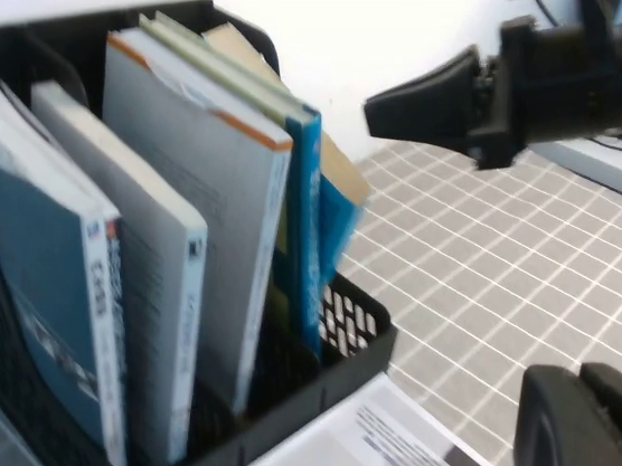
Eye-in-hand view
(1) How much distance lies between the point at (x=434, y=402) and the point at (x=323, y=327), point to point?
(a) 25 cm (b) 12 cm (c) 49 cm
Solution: b
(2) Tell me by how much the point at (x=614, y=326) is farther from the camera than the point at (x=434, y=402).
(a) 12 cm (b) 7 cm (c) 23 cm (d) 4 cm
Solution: a
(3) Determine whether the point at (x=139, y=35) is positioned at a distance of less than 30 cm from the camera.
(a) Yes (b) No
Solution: b
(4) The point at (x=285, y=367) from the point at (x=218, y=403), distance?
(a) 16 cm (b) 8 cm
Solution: b
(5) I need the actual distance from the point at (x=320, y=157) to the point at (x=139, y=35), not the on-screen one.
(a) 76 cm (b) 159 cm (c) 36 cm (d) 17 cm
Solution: d
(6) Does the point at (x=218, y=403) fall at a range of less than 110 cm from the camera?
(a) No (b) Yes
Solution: b
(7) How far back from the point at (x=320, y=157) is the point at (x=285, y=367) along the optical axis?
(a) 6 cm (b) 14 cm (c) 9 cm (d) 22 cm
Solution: c
